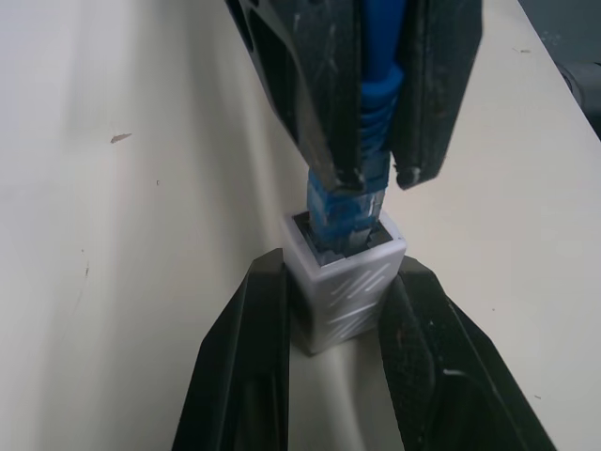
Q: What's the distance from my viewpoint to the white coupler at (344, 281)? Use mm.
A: 69 millimetres
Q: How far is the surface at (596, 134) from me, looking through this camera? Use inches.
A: 5.5 inches
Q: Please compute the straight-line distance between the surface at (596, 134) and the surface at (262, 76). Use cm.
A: 14.5 centimetres
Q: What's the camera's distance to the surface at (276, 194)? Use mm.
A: 115 millimetres
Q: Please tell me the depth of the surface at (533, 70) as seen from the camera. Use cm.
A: 15.0 centimetres
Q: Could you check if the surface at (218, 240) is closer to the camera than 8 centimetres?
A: No
